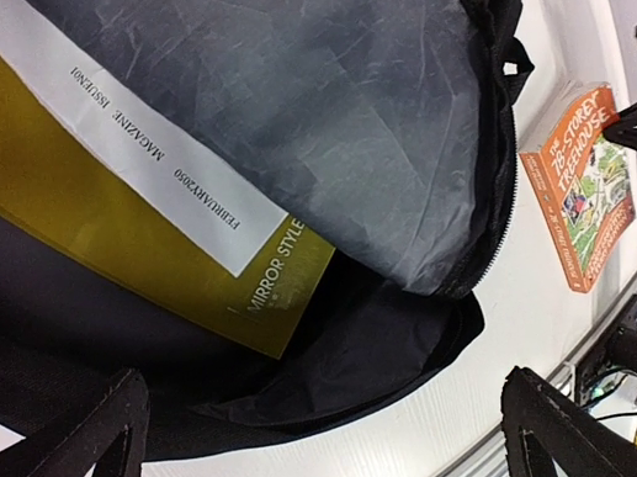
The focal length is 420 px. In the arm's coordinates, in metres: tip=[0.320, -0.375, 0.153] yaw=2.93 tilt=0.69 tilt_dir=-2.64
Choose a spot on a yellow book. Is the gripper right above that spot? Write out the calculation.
Yellow book: at (12, 158)
Going straight down, the gripper lands at: (211, 293)
Error right in the image ≈ -0.088 m
Error up in the image ≈ 0.062 m
Image right, in the arm's axes = (cos(yaw), sin(yaw)) = (cos(2.93), sin(2.93)) = (-0.978, 0.210)
Image up, in the arm's axes = (-sin(yaw), cos(yaw)) = (-0.210, -0.978)
Move = error right * image right + error up * image up = -0.088 * (-0.978, 0.210) + 0.062 * (-0.210, -0.978) = (0.073, -0.079) m
New position = tip + move = (0.320, -0.375) + (0.073, -0.079) = (0.393, -0.454) m
Length of the move = sqrt(0.073^2 + (-0.079)^2) = 0.108 m
Lined up (within 0.02 m)? 0.108 >= 0.02, so no
